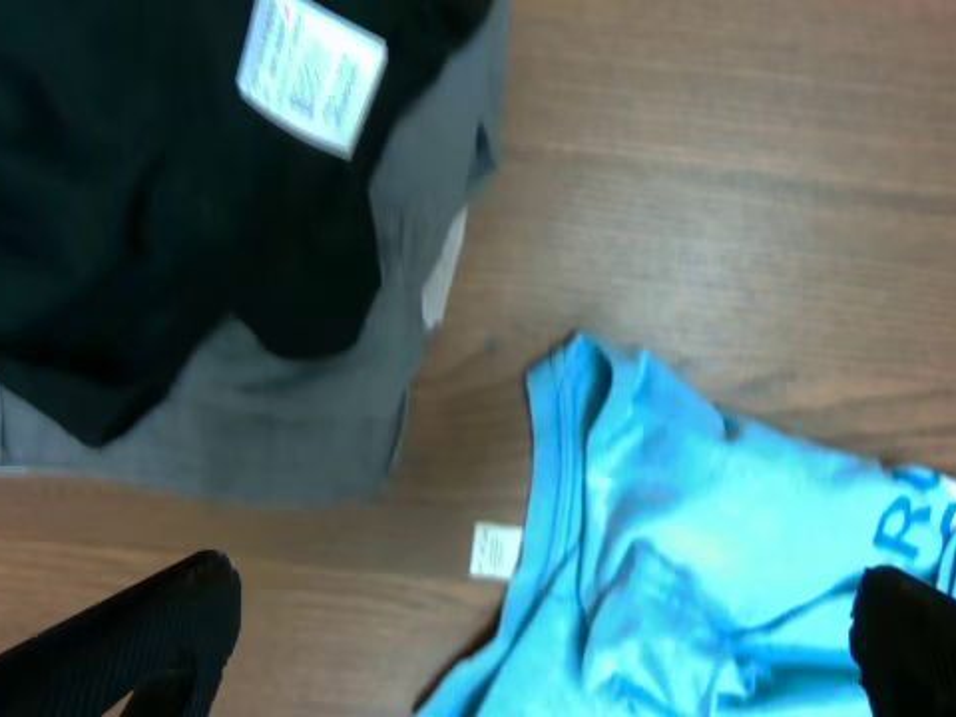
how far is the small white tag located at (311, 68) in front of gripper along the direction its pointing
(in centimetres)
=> 8.5 cm ahead.
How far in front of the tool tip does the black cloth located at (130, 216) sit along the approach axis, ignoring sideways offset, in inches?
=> 3.6 in in the pointing direction.
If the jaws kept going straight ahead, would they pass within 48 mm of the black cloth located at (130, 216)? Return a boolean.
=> False
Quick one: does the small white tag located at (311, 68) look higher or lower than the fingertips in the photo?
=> The small white tag located at (311, 68) is higher in the photo.
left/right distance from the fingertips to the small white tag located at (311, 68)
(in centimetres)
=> 5.2 cm left to line up with the small white tag located at (311, 68).
